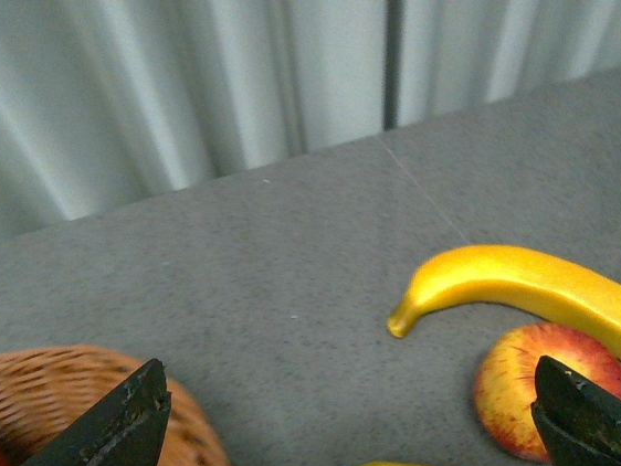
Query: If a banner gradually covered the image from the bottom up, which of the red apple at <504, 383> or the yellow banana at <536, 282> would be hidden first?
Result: the red apple
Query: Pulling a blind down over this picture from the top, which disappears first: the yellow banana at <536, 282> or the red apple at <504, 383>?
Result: the yellow banana
